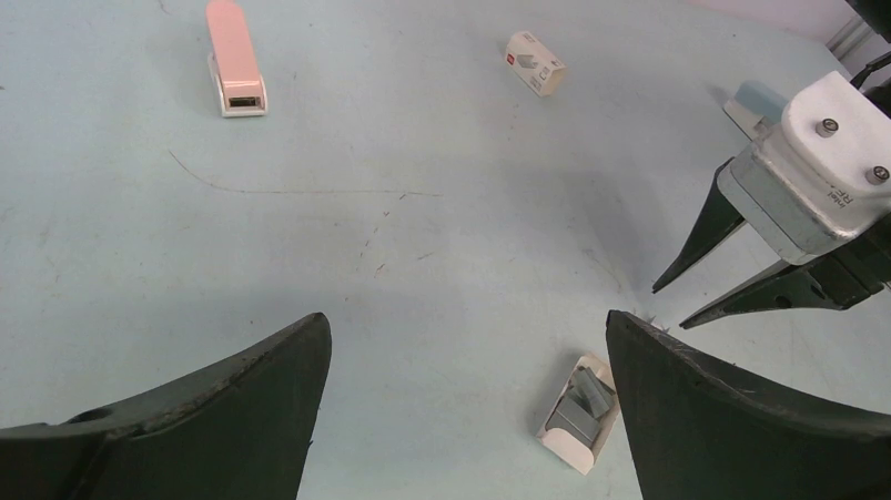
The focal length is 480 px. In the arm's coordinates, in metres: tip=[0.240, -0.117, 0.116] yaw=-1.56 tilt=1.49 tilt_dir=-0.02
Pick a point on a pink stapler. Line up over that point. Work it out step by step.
Pink stapler: at (233, 67)
Going straight down, the gripper lands at: (399, 425)
Gap right in the image ≈ -0.125 m
Gap up in the image ≈ 0.194 m
Image right, in the arm's axes = (cos(yaw), sin(yaw)) = (cos(-1.56), sin(-1.56)) = (0.011, -1.000)
Image up, in the arm's axes = (-sin(yaw), cos(yaw)) = (1.000, 0.011)
Move = gap right * image right + gap up * image up = -0.125 * (0.011, -1.000) + 0.194 * (1.000, 0.011) = (0.193, 0.127) m
Target = tip + move = (0.240, -0.117) + (0.193, 0.127) = (0.433, 0.010) m
Length of the move = sqrt(0.193^2 + 0.127^2) = 0.231 m
Lined up already (within 0.02 m)? 0.231 >= 0.02, so no
